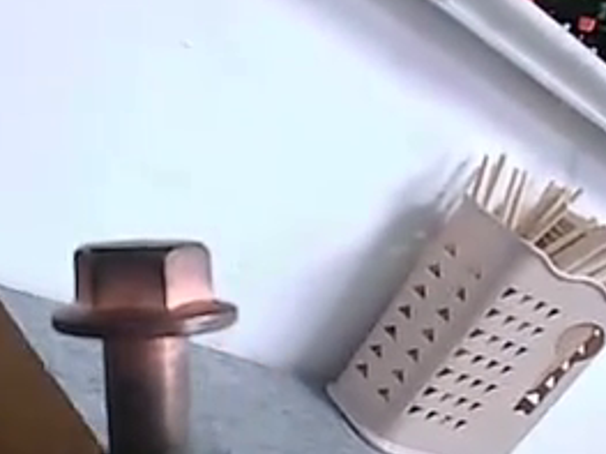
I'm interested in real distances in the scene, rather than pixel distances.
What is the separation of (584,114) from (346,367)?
22.1cm

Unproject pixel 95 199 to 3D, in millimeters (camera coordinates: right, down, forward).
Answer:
(-110, -15, 548)

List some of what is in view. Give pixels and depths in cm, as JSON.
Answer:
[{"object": "copper flanged bolt", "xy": [146, 360], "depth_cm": 11.2}]

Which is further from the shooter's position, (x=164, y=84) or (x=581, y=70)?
(x=581, y=70)

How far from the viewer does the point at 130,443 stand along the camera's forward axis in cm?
11.3

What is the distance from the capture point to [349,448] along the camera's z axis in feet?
2.07

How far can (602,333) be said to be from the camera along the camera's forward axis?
27.68 inches

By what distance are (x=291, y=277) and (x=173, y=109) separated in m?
0.15

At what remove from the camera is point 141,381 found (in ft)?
0.37

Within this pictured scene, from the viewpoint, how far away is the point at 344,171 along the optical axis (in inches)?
24.89

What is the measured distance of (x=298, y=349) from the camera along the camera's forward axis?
687 millimetres

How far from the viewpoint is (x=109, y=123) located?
53.0 cm

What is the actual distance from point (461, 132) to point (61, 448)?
375 millimetres

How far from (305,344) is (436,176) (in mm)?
137

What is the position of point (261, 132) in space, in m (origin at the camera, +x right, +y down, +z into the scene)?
(-0.023, -0.052, 0.584)

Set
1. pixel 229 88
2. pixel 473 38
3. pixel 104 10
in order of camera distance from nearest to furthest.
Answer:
1. pixel 104 10
2. pixel 229 88
3. pixel 473 38

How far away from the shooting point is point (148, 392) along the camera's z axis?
112 millimetres
